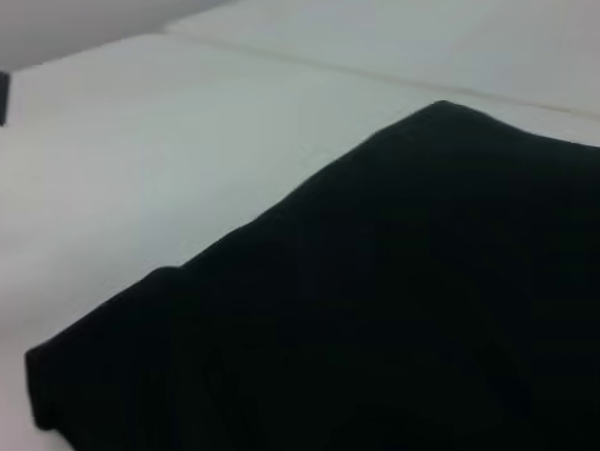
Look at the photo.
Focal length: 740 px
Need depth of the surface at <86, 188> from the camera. 18.0in
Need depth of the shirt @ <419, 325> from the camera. 11.0in
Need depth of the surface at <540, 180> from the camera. 14.3in
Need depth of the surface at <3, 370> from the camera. 12.2in
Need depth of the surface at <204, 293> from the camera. 12.5in
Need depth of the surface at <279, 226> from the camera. 14.2in
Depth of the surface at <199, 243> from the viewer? 14.7in
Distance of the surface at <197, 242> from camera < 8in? Nope
